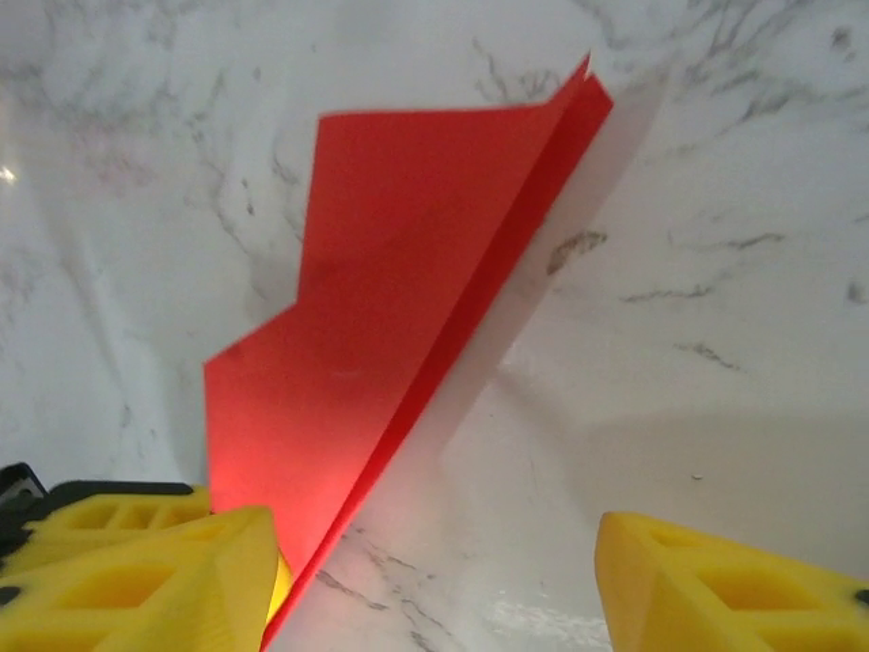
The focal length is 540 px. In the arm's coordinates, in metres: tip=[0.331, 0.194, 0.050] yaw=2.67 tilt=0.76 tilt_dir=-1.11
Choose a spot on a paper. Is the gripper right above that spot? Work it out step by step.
Paper: pixel (408, 313)
Going straight down, the gripper lands at: (534, 488)
Offset right in the picture ≈ -0.025 m
Offset up in the picture ≈ 0.040 m
Picture right, in the arm's axes = (cos(yaw), sin(yaw)) = (cos(2.67), sin(2.67)) = (-0.891, 0.454)
Picture up, in the arm's axes = (-sin(yaw), cos(yaw)) = (-0.454, -0.891)
Move = offset right × picture right + offset up × picture up = -0.025 × (-0.891, 0.454) + 0.040 × (-0.454, -0.891) = (0.004, -0.047) m
Target = tip + move = (0.331, 0.194) + (0.004, -0.047) = (0.335, 0.147) m
Distance to move = √(0.004² + (-0.047)²) = 0.047 m
Lined up (within 0.02 m)? 0.047 ≥ 0.02, so no
